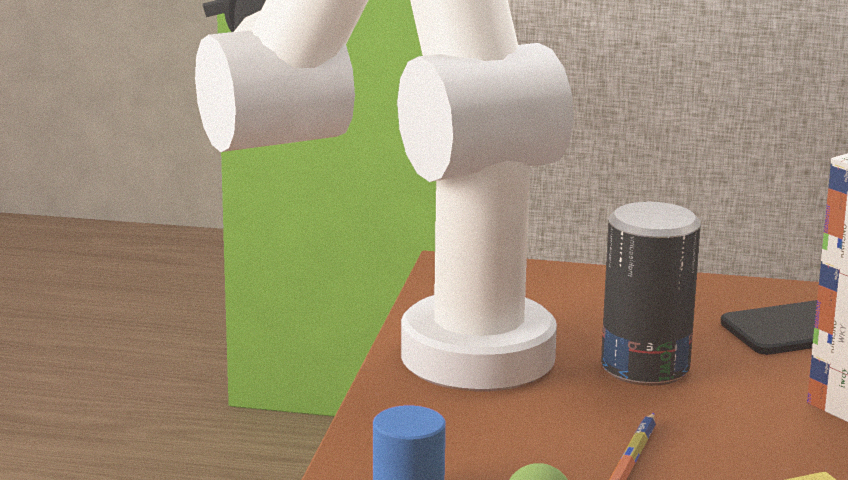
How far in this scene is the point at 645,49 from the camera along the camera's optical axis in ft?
5.196

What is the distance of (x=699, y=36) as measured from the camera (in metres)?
1.571

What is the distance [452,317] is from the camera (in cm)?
128.8

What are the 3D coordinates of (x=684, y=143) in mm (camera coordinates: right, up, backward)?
(237, 88, -1607)

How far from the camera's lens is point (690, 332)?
129.0 centimetres

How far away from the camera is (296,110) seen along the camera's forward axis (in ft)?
4.307

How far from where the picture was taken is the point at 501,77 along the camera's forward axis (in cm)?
122.2

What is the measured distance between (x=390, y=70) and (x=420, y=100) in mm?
1453

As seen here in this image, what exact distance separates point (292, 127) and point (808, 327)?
0.428 m

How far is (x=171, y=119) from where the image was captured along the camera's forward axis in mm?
3666

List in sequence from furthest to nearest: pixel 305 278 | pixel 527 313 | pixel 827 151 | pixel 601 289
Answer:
pixel 305 278 → pixel 827 151 → pixel 601 289 → pixel 527 313

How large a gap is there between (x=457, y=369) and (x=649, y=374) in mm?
140

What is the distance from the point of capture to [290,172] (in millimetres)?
2773

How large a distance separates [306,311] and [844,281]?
5.607 feet

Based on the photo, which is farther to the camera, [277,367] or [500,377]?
[277,367]

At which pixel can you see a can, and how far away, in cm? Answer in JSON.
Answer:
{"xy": [650, 292], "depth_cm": 126.0}

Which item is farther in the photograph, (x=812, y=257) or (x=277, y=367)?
(x=277, y=367)

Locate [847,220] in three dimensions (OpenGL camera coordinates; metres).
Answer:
(0.288, 0.013, -1.201)
